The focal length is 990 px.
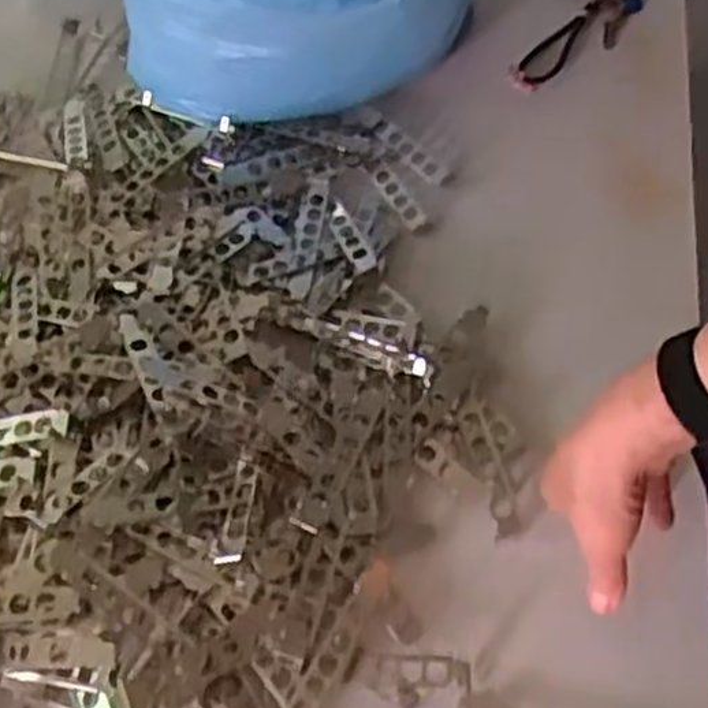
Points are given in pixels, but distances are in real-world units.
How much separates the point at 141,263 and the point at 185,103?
15.1 centimetres

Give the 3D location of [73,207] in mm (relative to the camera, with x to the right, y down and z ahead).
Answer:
(-223, -116, 765)

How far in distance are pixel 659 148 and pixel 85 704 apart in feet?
2.082

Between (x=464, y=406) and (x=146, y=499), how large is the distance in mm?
227

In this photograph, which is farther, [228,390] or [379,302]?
[379,302]

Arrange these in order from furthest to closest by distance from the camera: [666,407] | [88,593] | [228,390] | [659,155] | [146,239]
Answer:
[659,155]
[146,239]
[228,390]
[88,593]
[666,407]

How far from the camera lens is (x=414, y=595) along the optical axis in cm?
64.1

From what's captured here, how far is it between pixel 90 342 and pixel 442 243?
11.28 inches

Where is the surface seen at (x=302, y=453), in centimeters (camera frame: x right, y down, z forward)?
(-3.5, 6.5, 67.5)

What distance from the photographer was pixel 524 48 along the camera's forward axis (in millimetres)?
866

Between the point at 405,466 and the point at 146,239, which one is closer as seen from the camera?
the point at 405,466

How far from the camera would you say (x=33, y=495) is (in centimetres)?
64.7

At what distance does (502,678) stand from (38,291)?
1.374 feet

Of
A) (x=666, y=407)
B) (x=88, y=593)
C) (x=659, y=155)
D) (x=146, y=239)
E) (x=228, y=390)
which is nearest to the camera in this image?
(x=666, y=407)

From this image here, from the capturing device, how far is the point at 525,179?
0.834 metres

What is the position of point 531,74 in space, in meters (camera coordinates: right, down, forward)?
(0.158, -0.249, 0.863)

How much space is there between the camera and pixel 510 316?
790 mm

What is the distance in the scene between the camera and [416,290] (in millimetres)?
765

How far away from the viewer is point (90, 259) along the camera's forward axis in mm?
742

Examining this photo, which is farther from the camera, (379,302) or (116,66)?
(116,66)

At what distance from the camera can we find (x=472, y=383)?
71.1 cm

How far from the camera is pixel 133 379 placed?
26.63 inches

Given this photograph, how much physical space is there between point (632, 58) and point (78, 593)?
65.3 cm
